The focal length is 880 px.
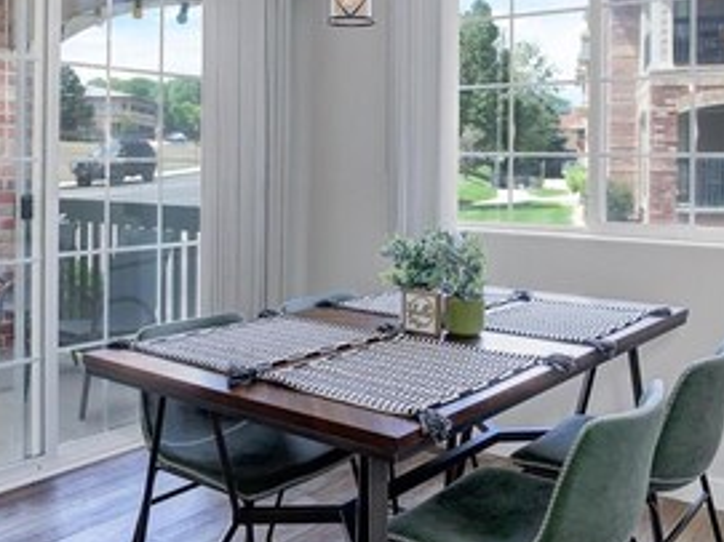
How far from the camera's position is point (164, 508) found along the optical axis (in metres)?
3.12

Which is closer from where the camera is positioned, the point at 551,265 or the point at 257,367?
the point at 257,367

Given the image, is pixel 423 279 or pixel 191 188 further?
pixel 191 188

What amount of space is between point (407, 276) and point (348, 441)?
2.74 ft

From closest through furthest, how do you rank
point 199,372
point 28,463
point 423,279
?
point 199,372, point 423,279, point 28,463

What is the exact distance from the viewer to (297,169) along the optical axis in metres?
4.20

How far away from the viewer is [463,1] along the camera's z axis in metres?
3.76

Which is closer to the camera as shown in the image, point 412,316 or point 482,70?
point 412,316

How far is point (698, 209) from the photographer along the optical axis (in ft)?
11.0

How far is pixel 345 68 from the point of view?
4055 millimetres

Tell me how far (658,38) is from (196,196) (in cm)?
198

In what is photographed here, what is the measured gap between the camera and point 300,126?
165 inches

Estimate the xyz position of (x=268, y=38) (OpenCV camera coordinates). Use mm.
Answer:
(-432, -1065, 3909)

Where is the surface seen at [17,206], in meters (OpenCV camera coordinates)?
(-1.29, -0.24, 3.16)

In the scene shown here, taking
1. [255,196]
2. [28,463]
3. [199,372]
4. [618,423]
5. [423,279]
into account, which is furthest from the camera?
[255,196]

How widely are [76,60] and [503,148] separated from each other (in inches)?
70.8

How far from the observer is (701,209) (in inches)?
131

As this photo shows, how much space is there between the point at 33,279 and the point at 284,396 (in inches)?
71.9

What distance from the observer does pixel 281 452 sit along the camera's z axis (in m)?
2.33

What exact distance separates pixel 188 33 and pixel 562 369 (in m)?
2.44

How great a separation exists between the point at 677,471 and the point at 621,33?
1.88 meters

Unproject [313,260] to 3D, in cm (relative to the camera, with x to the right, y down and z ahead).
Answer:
(-24, -6, 427)

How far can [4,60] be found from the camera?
3047 mm
